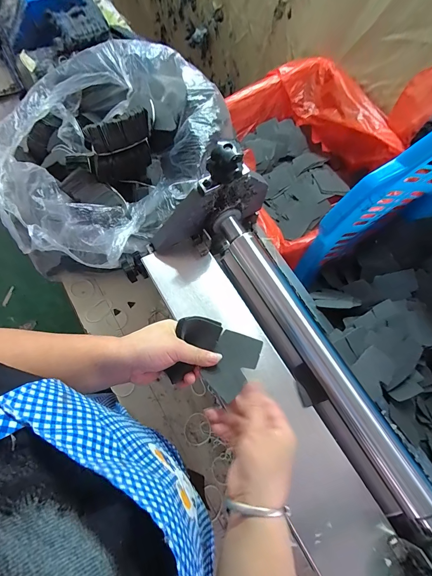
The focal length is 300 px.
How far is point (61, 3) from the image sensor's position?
1.891 ft

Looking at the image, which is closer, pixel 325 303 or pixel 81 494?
pixel 81 494

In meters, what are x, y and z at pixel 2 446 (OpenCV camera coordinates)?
(-0.127, 0.094, 0.157)

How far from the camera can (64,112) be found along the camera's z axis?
548mm

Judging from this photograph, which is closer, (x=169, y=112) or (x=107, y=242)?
(x=107, y=242)

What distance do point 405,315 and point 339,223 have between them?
176mm

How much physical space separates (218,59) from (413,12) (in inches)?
23.40

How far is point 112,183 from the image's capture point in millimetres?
531

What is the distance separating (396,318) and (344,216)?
0.580 feet

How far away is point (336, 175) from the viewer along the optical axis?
0.716m

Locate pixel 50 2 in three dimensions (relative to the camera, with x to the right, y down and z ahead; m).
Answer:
(-0.326, -0.544, 0.575)

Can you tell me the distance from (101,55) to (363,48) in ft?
1.565

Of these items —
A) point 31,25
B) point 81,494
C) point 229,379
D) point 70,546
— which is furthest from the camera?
point 31,25

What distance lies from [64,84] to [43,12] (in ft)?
0.680

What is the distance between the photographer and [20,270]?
4.445ft

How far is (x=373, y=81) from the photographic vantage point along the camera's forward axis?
641 millimetres

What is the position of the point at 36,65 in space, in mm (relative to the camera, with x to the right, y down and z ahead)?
(-358, -431, 575)

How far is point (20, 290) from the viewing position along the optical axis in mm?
1363

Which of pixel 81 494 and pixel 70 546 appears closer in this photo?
pixel 70 546

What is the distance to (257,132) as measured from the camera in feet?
2.436

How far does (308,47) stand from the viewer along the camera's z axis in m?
0.713

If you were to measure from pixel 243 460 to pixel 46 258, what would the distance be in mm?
482

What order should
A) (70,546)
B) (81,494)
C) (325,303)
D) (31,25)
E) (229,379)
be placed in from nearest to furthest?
(70,546)
(81,494)
(229,379)
(325,303)
(31,25)
